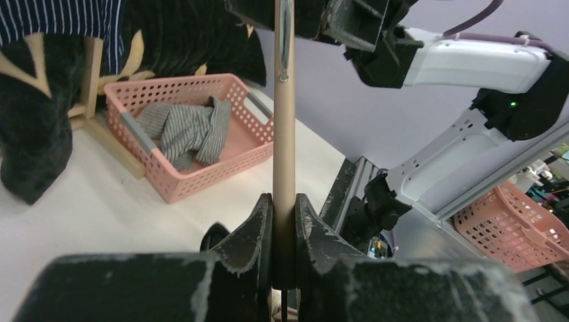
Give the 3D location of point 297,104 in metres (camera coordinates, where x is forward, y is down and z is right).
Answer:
(0.887, -0.174, 0.026)

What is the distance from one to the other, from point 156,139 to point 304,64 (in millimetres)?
482

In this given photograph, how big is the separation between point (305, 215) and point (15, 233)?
1.314 feet

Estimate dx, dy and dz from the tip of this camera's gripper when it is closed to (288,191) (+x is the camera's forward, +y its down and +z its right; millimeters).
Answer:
(-23, -6, 2)

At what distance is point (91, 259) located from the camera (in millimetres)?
34

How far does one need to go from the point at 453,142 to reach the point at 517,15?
1.238ft

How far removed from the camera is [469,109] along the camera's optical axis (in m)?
0.46

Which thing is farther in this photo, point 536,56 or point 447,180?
point 447,180

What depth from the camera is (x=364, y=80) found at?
1.147ft

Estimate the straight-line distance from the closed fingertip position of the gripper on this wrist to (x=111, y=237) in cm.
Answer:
34.3

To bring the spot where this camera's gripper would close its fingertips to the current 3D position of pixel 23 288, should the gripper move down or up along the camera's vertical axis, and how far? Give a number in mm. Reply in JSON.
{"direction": "down", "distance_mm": 117}

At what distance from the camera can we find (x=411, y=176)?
1.693 feet

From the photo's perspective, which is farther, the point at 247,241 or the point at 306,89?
the point at 306,89

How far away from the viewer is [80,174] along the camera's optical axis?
0.42 meters

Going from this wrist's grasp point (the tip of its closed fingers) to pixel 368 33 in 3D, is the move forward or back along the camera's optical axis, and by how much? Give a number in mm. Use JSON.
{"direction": "forward", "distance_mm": 61}

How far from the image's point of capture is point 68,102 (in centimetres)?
36.4

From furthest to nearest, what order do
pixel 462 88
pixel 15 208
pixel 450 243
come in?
pixel 450 243, pixel 462 88, pixel 15 208

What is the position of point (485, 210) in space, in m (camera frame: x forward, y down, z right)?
(0.807, 0.136, 0.551)

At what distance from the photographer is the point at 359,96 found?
0.81 m

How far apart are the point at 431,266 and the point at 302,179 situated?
2.124 ft

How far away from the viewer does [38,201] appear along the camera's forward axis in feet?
1.21

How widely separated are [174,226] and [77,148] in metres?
0.19

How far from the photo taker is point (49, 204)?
0.37m

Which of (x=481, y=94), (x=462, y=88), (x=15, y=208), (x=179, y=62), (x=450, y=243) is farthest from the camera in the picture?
(x=450, y=243)

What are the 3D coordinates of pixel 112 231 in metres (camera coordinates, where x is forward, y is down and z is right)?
(0.390, 0.095, -0.240)

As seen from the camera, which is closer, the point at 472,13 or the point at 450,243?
the point at 472,13

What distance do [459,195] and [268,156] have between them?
1.909ft
